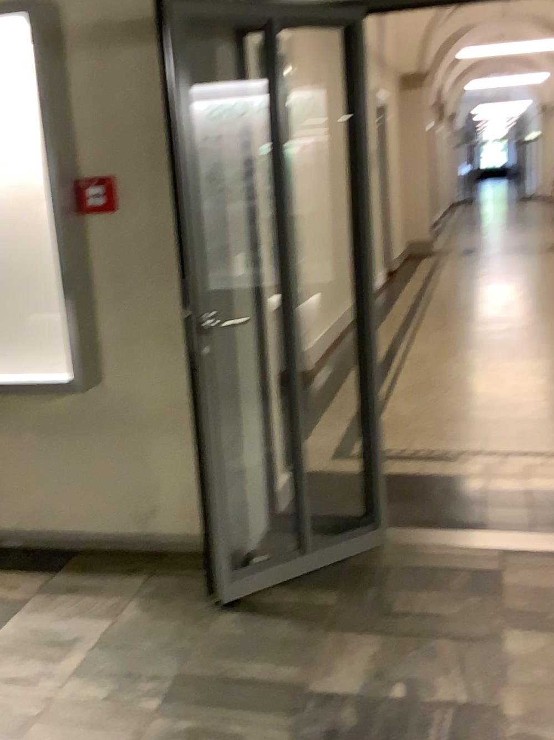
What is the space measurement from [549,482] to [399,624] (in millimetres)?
1558

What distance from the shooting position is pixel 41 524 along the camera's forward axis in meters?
3.84

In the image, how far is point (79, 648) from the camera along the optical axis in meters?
3.04

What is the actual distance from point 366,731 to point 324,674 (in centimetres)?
32

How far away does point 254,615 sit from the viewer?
10.5 feet

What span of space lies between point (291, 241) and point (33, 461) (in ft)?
4.78

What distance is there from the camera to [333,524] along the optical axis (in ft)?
12.5

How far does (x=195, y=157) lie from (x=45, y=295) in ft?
2.74

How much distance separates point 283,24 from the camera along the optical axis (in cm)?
309

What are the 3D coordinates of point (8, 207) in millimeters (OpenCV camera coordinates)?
(-1077, -650, 3505)

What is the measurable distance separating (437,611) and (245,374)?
1199 mm

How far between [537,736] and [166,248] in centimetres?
211

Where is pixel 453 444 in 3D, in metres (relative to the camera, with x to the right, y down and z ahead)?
(0.97, 0.41, 4.90)

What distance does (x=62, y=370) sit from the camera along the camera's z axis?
11.8ft

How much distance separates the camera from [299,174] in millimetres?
3507

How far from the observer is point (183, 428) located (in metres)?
3.62

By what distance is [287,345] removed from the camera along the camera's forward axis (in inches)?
133

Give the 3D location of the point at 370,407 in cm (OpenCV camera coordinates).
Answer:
(37, 15, 355)

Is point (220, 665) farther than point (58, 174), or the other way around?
point (58, 174)
